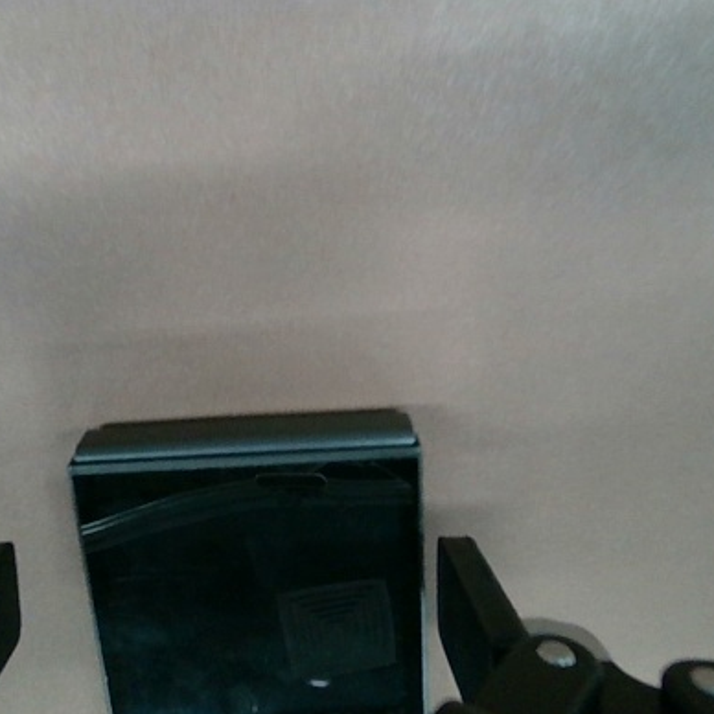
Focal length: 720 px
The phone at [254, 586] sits 0.014 metres from the gripper's fingertips.
